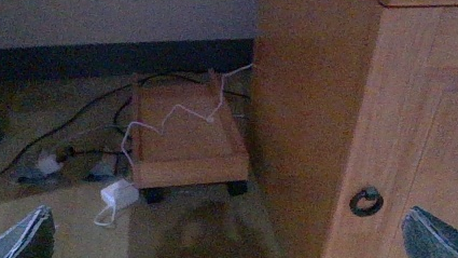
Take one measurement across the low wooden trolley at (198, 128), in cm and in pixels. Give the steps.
Physical size ≈ 25.5 cm
Opposite edges: (129, 137), (237, 124)
Size in pixels = √((237 − 129)² + (137 − 124)²) = 109 px
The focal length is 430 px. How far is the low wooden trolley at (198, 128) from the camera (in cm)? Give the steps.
Distance = focal length × physical size ÷ size in pixels = 430 × 25.5 ÷ 109 = 100.6 cm
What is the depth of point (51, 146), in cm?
114.1
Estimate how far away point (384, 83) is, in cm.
44.0
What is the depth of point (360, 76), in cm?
45.1
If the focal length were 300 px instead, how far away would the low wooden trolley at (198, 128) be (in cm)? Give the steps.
Distance = focal length × physical size ÷ size in pixels = 300 × 25.5 ÷ 109 = 70.2 cm
